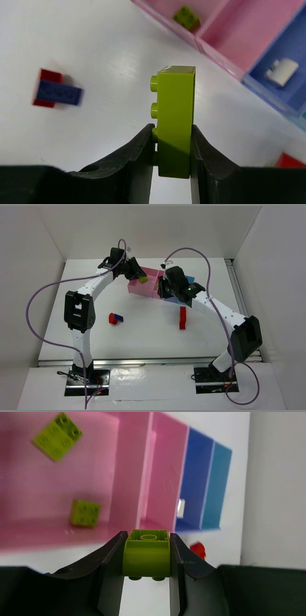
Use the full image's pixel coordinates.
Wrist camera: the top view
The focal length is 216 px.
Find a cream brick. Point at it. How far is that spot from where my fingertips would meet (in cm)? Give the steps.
Where the fingertips would meet: at (171, 129), depth ≈ 14.9 cm
Cream brick: at (282, 71), depth ≈ 26.9 cm
Forward = object depth - fingertip depth = 26.9 - 14.9 = 12.0 cm
Right of the fingertips ≈ 13.4 cm
Down from the fingertips ≈ -5.7 cm
Total distance = √(forward² + right² + down²) = √(12.0² + 13.4² + (-5.7)²) = 18.9 cm
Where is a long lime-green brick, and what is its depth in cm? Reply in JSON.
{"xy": [177, 109], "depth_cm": 11.4}
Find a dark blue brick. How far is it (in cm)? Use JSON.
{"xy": [54, 88], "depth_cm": 34.5}
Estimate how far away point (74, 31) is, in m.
0.379
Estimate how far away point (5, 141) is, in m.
0.403
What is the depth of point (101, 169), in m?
0.073
